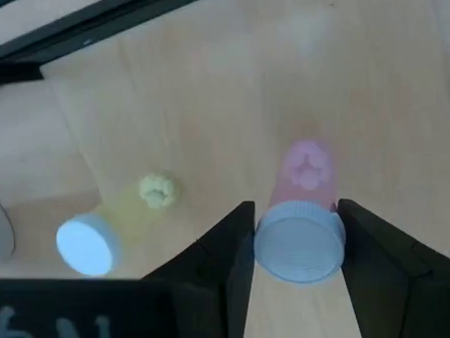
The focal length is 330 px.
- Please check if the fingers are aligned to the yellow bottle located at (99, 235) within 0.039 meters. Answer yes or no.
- no
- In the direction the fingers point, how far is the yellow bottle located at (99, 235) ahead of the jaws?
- Looks like 1.3 centimeters.
